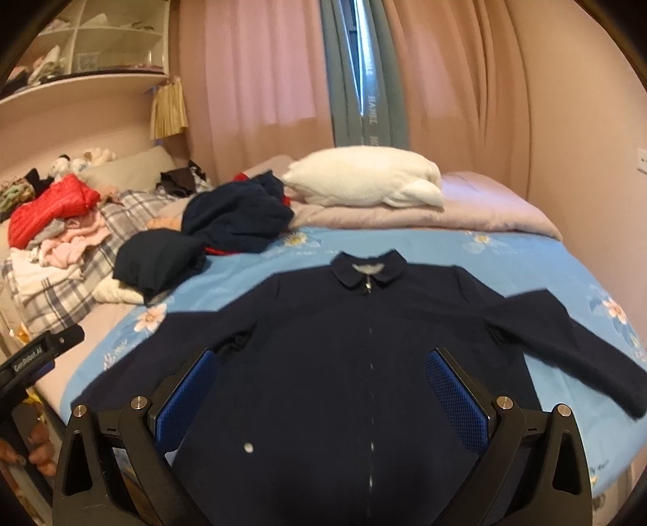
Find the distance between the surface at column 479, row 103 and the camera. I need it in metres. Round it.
It's 0.96 metres away.

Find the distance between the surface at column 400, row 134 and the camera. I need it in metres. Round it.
1.20 metres from the camera.

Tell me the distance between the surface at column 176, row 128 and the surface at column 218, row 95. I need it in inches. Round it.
Around 13 inches.

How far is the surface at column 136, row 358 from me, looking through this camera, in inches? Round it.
Depth: 14 inches.

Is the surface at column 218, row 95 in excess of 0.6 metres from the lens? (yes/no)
yes

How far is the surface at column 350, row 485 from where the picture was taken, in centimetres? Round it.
Roughly 20 centimetres.

